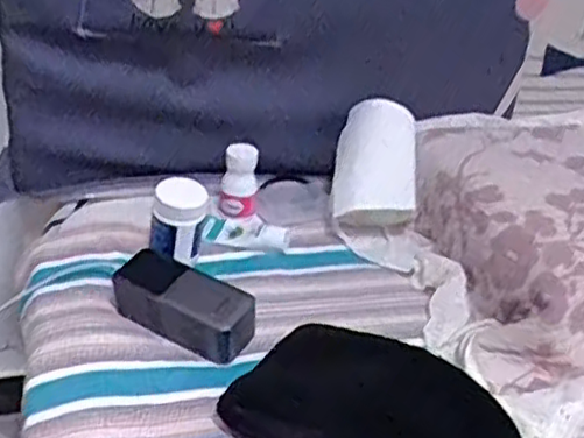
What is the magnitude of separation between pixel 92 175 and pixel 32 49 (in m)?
0.160

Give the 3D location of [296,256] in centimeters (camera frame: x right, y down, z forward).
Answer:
(0.5, 4.2, 86.9)

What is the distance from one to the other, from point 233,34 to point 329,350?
1.335ft

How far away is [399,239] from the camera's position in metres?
0.917

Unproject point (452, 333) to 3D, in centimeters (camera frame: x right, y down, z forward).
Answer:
(15.8, 11.3, 76.6)

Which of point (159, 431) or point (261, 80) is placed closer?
point (159, 431)

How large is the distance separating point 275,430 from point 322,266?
0.953 feet

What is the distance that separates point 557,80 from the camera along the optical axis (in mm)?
1155

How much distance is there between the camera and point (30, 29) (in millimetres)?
875

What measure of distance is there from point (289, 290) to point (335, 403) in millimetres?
216

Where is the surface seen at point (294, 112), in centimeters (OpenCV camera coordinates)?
(0.3, -14.2, 104.0)

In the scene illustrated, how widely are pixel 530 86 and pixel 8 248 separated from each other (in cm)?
82.5

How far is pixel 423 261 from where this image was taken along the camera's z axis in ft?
2.803

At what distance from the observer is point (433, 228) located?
0.886 m

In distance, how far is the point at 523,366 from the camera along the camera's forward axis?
2.332ft

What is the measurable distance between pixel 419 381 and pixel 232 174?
1.317 feet

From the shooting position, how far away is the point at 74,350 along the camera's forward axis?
70.6cm

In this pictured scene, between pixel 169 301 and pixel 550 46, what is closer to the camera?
pixel 169 301

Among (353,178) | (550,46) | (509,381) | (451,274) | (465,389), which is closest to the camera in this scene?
(465,389)

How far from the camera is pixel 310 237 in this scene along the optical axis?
3.057 feet

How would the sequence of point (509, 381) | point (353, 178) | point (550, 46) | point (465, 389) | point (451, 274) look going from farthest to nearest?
point (550, 46) > point (353, 178) > point (451, 274) > point (509, 381) > point (465, 389)

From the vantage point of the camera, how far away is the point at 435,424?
0.594 metres

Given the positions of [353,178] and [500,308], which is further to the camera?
[353,178]
